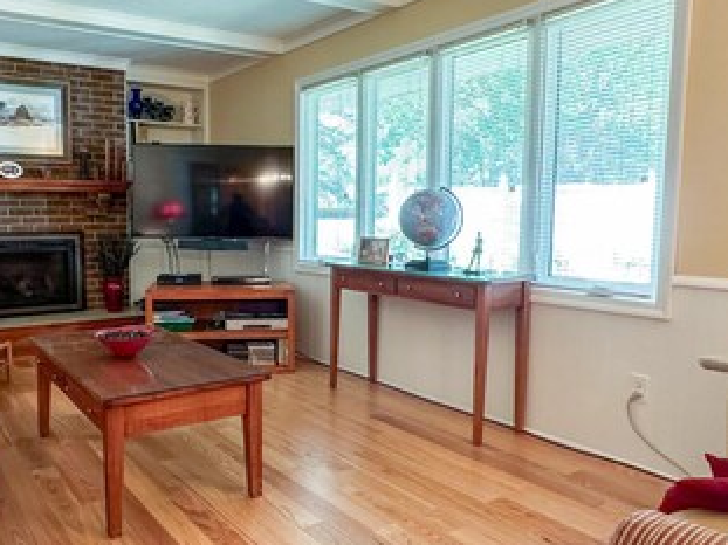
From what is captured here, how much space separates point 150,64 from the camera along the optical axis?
193 inches

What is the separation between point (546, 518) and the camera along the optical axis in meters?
2.32

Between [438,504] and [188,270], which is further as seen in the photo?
[188,270]

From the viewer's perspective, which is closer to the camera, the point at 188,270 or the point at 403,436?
the point at 403,436

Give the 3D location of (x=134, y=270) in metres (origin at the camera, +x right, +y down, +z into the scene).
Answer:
(-2.01, -0.02, 5.03)

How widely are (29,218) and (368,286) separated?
112 inches

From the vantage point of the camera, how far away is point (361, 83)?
3940 millimetres

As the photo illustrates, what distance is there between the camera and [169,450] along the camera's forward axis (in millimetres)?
2643

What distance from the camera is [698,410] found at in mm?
2661

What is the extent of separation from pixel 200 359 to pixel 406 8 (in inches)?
95.1

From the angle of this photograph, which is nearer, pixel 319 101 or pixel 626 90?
pixel 626 90

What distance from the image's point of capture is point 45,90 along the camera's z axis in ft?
14.3

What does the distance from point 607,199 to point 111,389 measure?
222 cm

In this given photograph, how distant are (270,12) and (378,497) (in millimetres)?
2991

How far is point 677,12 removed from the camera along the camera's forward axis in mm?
2644

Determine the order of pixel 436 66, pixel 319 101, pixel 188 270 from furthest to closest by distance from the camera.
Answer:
pixel 188 270
pixel 319 101
pixel 436 66

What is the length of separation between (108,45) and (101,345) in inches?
113

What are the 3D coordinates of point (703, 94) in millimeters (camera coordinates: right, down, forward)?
(1218, -666, 2601)

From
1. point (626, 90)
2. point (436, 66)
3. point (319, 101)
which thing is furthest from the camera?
point (319, 101)

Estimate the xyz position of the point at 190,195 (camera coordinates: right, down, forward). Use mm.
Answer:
(-1283, -564, 4290)

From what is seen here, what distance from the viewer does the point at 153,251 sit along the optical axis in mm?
5088

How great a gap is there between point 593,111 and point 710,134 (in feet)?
1.58

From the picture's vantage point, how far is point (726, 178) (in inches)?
101
